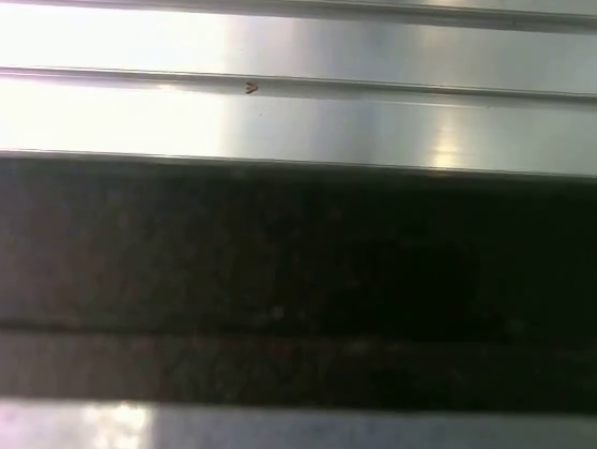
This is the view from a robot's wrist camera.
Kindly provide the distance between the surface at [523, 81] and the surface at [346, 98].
8.5 centimetres
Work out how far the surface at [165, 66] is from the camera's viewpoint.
19.8 centimetres
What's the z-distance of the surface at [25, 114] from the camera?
19.5 centimetres
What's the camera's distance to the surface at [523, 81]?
20.3 centimetres
